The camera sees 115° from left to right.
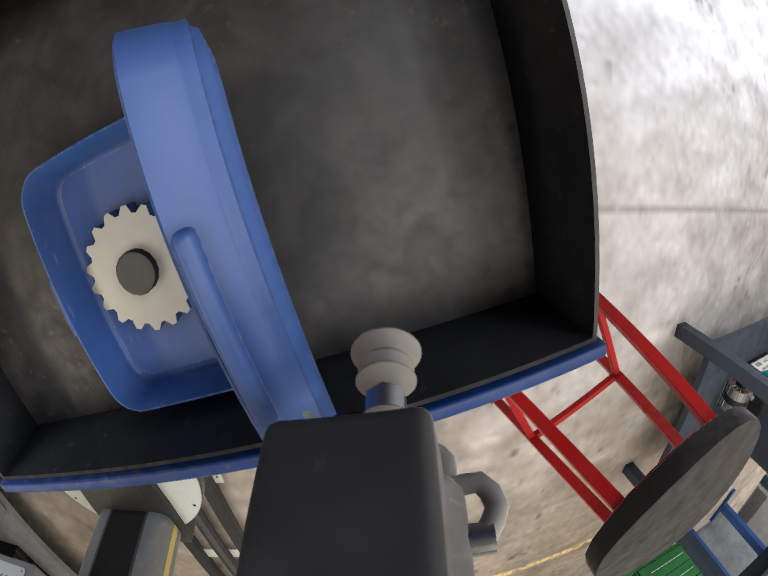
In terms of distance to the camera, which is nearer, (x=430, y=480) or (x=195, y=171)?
(x=430, y=480)

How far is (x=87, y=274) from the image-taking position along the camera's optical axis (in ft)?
0.824

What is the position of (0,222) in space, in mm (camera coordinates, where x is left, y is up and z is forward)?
(346, 59, 218)

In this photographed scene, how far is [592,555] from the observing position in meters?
0.377

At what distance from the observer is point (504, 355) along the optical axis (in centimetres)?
26.6

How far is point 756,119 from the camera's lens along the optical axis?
0.844 m

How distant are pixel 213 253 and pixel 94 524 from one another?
168.7cm

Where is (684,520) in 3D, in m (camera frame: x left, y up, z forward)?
(-0.475, -0.367, 0.393)

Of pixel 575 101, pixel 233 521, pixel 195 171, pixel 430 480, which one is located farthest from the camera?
pixel 233 521

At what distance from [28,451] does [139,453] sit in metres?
0.183

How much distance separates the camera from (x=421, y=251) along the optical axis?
0.301 metres

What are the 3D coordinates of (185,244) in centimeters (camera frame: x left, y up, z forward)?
(5.2, 1.1, 9.2)

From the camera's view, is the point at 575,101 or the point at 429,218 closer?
the point at 575,101

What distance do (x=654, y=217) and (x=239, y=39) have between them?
1.113m

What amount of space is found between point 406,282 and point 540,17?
8.78 inches

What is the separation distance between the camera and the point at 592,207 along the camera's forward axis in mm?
217

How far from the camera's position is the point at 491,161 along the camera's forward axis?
28.3cm

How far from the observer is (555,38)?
186 mm

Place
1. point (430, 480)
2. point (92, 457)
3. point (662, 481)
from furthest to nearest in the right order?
point (662, 481)
point (92, 457)
point (430, 480)

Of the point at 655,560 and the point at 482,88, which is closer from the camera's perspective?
the point at 482,88

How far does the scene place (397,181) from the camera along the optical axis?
0.277m

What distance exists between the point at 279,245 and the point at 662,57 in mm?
1131

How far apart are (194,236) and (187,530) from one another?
0.934m
